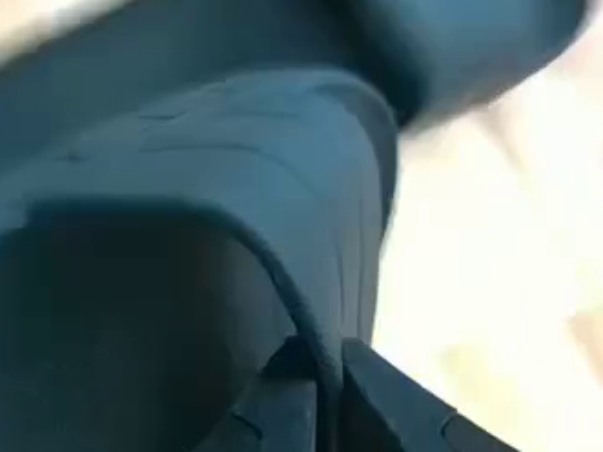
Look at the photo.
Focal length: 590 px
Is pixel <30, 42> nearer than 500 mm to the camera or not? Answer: Yes.
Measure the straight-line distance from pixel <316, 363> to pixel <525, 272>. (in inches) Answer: Around 7.2 in.
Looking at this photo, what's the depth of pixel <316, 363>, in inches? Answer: That's 3.5 in.
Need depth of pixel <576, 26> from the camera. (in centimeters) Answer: It's roughly 24.9 cm from the lens.
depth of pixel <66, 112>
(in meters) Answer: The camera is 0.206 m from pixel <66, 112>.
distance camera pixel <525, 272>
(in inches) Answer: Maybe 9.8 in.
